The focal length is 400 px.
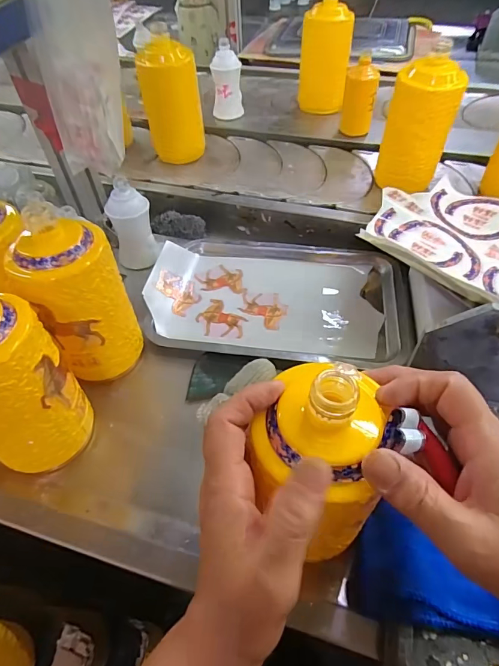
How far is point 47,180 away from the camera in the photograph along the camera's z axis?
53.5 centimetres

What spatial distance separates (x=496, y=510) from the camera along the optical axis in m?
0.180

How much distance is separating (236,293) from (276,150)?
0.335 metres

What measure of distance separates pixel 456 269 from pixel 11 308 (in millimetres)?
459

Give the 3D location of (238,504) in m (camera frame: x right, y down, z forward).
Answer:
(-0.006, 0.087, 0.201)

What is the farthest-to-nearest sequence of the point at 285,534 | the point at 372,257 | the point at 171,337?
the point at 372,257, the point at 171,337, the point at 285,534

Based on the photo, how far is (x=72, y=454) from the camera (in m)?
0.376

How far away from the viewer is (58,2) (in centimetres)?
36.3

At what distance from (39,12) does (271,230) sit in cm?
36.2

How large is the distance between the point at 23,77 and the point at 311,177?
0.418 m

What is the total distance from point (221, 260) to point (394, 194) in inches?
10.01

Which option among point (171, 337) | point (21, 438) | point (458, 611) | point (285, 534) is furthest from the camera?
point (171, 337)

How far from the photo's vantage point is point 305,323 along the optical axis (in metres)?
0.487

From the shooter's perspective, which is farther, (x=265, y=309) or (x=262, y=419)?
(x=265, y=309)

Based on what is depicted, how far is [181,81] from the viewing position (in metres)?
0.595

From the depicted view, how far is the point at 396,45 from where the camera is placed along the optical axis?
90.0 centimetres

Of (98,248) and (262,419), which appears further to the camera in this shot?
(98,248)

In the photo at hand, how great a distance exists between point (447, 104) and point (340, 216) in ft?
0.618

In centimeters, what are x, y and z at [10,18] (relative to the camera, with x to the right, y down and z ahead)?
(-20.5, -26.9, 34.0)

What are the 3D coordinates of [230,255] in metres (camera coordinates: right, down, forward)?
(-0.028, -0.111, 0.570)

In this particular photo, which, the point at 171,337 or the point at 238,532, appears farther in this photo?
the point at 171,337

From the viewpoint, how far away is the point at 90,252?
1.133 ft

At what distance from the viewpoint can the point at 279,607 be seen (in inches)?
7.00
